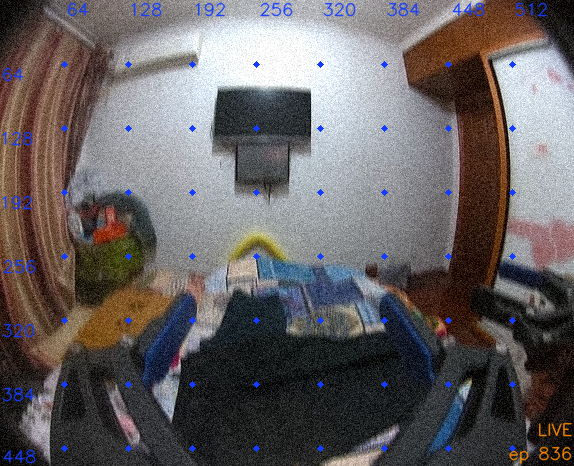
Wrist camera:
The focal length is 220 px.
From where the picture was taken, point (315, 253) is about 1.82 m away.
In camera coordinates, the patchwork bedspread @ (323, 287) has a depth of 0.86 m.
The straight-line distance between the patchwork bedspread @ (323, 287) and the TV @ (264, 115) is 1.28 m.
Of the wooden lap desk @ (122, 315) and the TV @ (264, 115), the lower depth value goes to the wooden lap desk.
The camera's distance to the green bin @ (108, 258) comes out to 1.12 m.
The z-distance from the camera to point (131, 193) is 1.48 m.
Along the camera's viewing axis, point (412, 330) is 0.08 m out.
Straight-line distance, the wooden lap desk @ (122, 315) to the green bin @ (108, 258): 0.80 m.
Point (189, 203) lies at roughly 1.58 m from the camera.
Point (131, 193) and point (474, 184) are 3.24 m apart.
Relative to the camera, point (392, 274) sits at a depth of 1.70 m.
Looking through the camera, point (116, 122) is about 1.32 m away.
